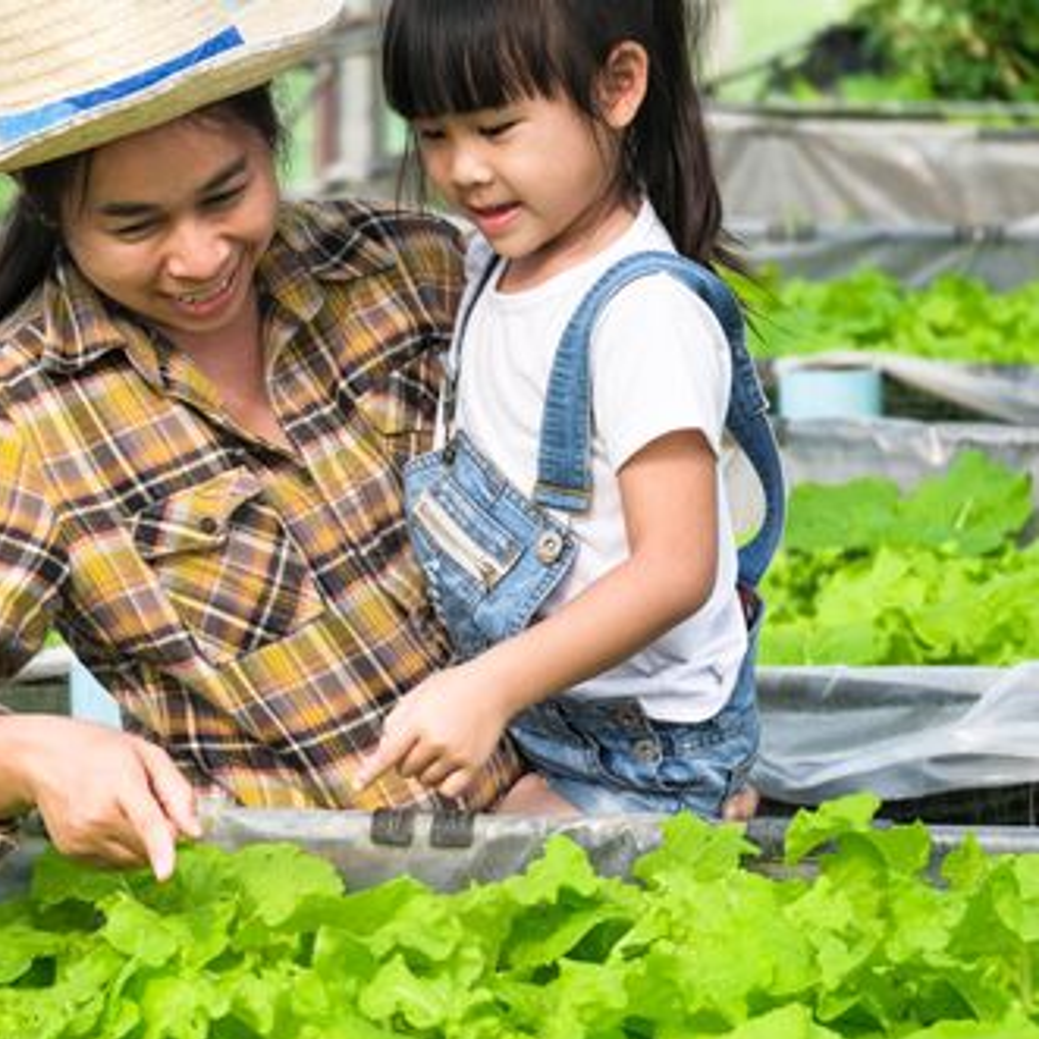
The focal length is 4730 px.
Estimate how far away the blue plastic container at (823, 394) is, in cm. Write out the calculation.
Opposite edges: (777, 391), (883, 388)
Physical size ≈ 21.4 cm
Size in the image = √((883 − 777)² + (391 − 388)²) = 106 px
Depth = focal length × physical size / size in the image = 4730 × 21.4 / 106 = 954.9 cm
